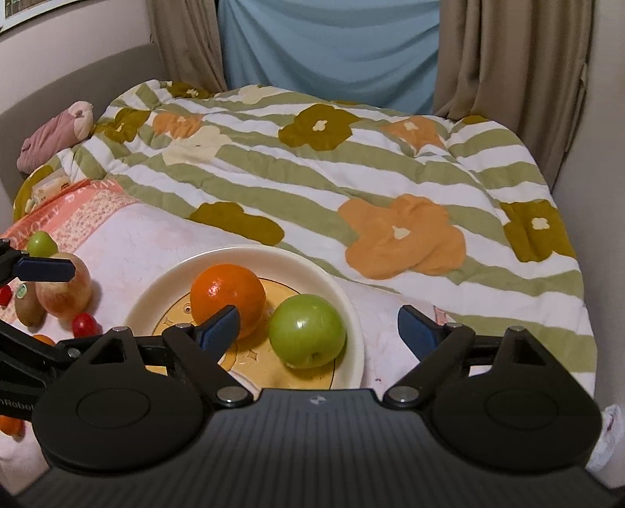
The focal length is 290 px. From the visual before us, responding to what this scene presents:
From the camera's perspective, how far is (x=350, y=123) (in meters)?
0.819

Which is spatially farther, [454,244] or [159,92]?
[159,92]

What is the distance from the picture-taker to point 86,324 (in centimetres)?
20.9

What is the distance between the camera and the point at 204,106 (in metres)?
1.165

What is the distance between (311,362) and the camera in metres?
0.189

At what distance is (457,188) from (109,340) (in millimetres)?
705

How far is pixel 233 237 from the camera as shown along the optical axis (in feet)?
1.187

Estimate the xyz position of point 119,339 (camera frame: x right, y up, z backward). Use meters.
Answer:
(-0.061, -0.031, -0.072)

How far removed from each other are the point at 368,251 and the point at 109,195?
490 mm

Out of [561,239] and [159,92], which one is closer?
[561,239]

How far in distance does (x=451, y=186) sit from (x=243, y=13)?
1.383 metres

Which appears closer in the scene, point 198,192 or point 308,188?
point 308,188

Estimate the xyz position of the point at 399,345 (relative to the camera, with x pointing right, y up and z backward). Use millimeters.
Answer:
(69, -87, -226)

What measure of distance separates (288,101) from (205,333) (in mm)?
1065

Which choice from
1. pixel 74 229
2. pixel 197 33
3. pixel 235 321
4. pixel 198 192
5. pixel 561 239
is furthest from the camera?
pixel 197 33

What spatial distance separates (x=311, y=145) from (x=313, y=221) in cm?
31.3

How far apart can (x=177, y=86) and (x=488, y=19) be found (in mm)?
1438

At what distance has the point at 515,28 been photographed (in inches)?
24.31

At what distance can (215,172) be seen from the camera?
779 mm

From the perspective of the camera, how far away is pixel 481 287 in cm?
46.7

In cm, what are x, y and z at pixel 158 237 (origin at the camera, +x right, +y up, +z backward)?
(-19.6, 0.4, -32.6)

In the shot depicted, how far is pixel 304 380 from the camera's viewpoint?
20.2cm

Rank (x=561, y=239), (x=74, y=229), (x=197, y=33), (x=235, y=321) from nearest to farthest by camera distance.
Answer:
(x=235, y=321)
(x=74, y=229)
(x=561, y=239)
(x=197, y=33)
